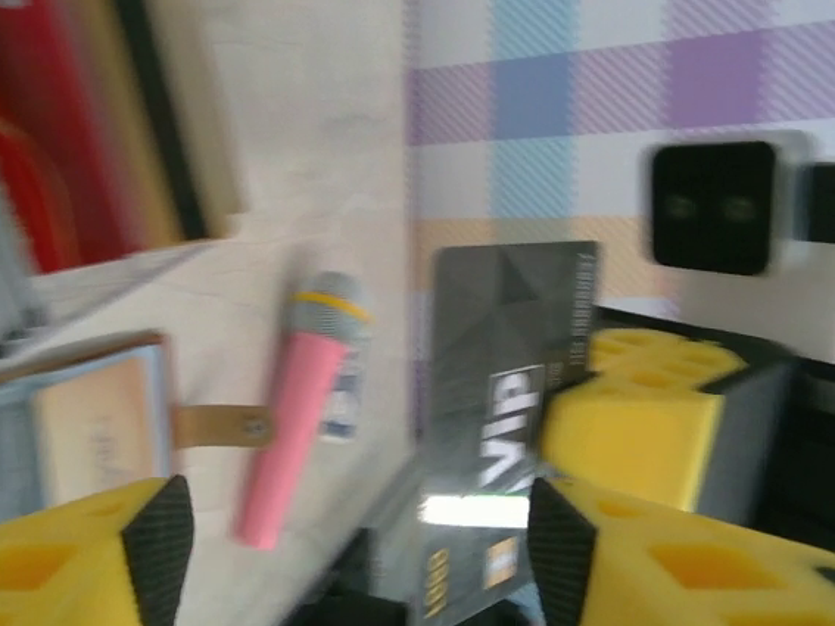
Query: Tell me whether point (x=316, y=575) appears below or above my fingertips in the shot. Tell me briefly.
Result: Point (x=316, y=575) appears below the fingertips in the shot.
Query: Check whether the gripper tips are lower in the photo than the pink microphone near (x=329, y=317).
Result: Yes.
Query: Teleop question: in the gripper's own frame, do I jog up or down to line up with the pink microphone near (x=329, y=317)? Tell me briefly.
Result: Shift down.
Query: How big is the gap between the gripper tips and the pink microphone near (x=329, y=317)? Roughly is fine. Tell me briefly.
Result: I'd put it at 27 cm.
